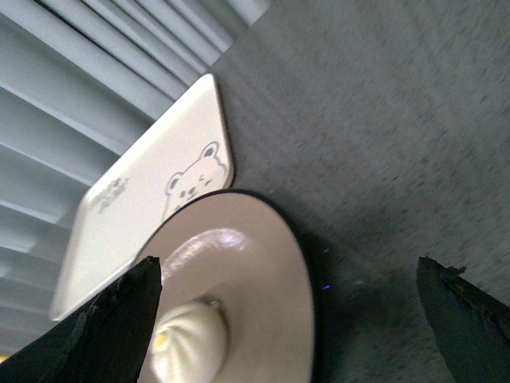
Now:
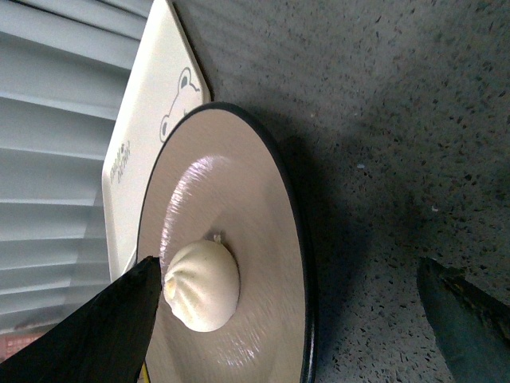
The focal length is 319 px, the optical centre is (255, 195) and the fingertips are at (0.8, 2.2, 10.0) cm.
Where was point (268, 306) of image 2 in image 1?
[254, 378]
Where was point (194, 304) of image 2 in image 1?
[182, 362]
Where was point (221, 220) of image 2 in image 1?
[220, 288]
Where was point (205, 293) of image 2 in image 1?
[196, 354]
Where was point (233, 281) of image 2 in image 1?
[221, 349]
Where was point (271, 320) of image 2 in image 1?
out of view
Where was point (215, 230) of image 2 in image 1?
[212, 297]
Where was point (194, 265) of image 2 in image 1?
[192, 325]
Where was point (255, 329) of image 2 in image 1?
out of view
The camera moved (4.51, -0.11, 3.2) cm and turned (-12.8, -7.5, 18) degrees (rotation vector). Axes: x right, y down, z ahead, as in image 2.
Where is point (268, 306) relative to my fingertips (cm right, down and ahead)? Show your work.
Same point in image 1: (254, 378)
Lens distortion: small
With the camera's turn undone = (254, 378) rotated by (12.8, 7.5, -18) degrees = (336, 282)
Disparity in x = 336 - 268 = 68 px
Pixels from centre = 336 - 255 = 81 px
Depth = (focal length * move right - pixels from centre * move ahead) / disparity = (319 * 4.51 - 81 * 3.2) / 68 = (1438.69 - 259.2) / 68 = 1179.49 / 68 = 17.3 cm
Right of the camera = (x - centre x) * depth / focal length = (268 - 255) * 17.3 / 319 = 0.7 cm
Down from the camera = (y - centre y) * depth / focal length = (306 - 195) * 17.3 / 319 = 6.0 cm
Offset = (right, down, depth) - fingertips = (0.7, 6.0, 17.3) - (0.8, 2.2, 10.0) = (-0.1, 3.8, 7.3) cm
Would the fingertips close on that exact spot? no
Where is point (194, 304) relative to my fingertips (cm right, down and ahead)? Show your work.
Same point in image 1: (182, 362)
Lens distortion: small
With the camera's turn undone = (182, 362) rotated by (12.8, 7.5, -18) degrees = (268, 286)
Disparity in x = 268 - 194 = 74 px
Pixels from centre = 268 - 255 = 13 px
Depth = (focal length * move right - pixels from centre * move ahead) / disparity = (319 * 4.51 - 13 * 3.2) / 74 = (1438.69 - 41.6) / 74 = 1397.09 / 74 = 18.9 cm
Right of the camera = (x - centre x) * depth / focal length = (194 - 255) * 18.9 / 319 = -3.6 cm
Down from the camera = (y - centre y) * depth / focal length = (304 - 195) * 18.9 / 319 = 6.5 cm
Offset = (right, down, depth) - fingertips = (-3.6, 6.5, 18.9) - (0.8, 2.2, 10.0) = (-4.4, 4.3, 8.9) cm
Would the fingertips close on that exact spot? no
